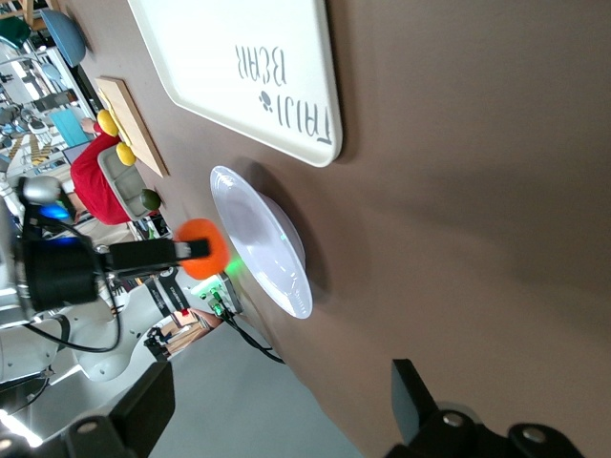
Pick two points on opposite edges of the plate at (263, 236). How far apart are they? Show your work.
Actual span ≈ 19.8 cm
Edges: (222, 166), (310, 313)
Span in pixels = √((310 − 222)² + (313 − 166)²) = 171 px
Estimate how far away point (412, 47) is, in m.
0.187
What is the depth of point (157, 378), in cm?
13.4
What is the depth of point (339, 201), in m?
0.323
